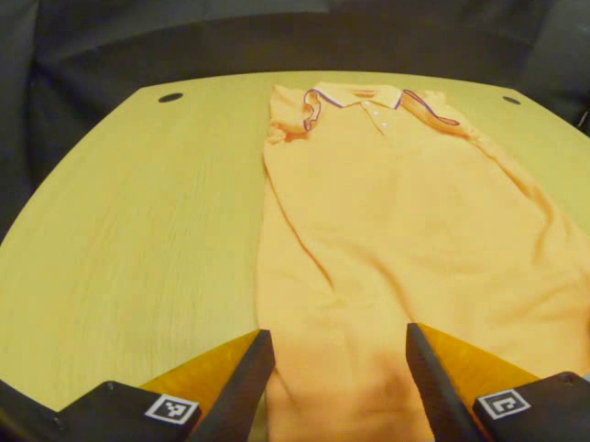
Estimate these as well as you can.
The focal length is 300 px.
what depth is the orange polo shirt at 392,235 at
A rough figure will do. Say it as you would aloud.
twenty-six centimetres

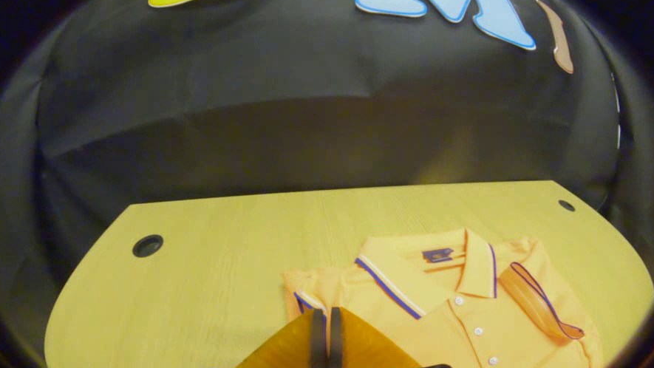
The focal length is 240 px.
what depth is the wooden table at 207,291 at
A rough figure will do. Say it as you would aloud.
twenty-one centimetres

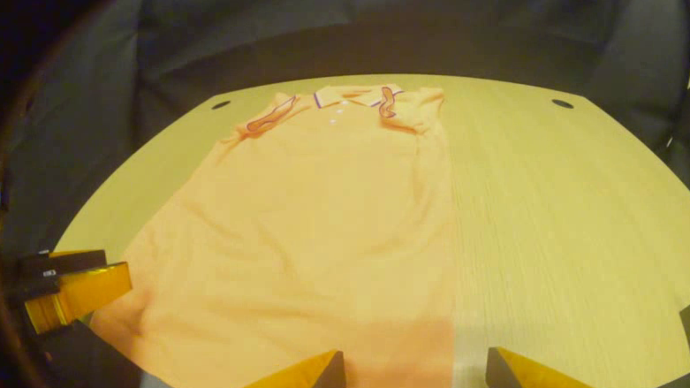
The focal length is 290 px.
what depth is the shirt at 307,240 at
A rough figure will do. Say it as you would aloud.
twenty-two centimetres

